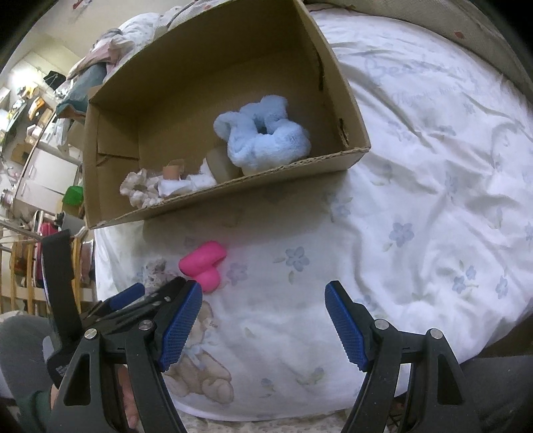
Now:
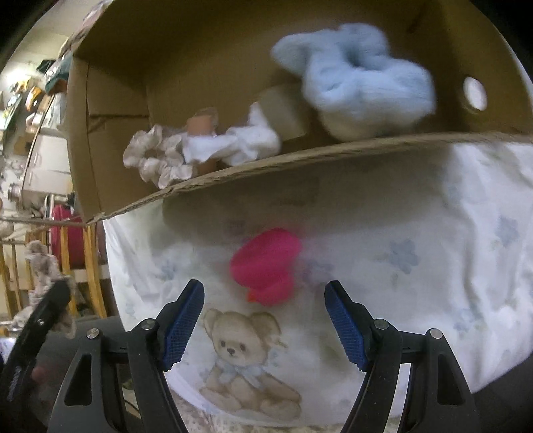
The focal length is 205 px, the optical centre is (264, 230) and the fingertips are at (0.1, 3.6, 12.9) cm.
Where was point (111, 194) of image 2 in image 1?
[109, 213]
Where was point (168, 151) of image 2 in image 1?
[149, 188]
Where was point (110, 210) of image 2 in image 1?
[107, 222]
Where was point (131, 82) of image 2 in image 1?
[128, 132]
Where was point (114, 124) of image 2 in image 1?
[115, 162]
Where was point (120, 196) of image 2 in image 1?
[115, 214]
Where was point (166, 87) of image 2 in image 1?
[152, 140]
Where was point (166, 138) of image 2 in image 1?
[149, 178]
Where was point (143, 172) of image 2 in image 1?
[132, 199]
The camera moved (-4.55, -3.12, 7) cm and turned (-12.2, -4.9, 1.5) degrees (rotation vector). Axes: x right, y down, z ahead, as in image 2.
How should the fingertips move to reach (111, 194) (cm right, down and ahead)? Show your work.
Same point in image 1: (109, 213)
Lens distortion: too large to triangulate
Depth by eye ≈ 14.1 cm
Right of the camera ≈ -13.5 cm
Down from the camera ≈ -3.2 cm
Offset = (right, down, depth) − fingertips = (-13.5, -3.2, 14.1) − (0.1, 3.6, 12.9) = (-13.6, -6.8, 1.2) cm
Is that point where the fingertips would close? no
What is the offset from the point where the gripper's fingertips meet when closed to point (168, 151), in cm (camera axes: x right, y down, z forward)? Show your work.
Same point in image 1: (149, 188)
Lens distortion: too large to triangulate
Depth by eye ≈ 14.3 cm
Right of the camera ≈ -7.8 cm
Down from the camera ≈ -6.4 cm
Offset = (right, down, depth) − fingertips = (-7.8, -6.4, 14.3) − (0.1, 3.6, 12.9) = (-7.9, -10.0, 1.4) cm
Is that point where the fingertips would close? no
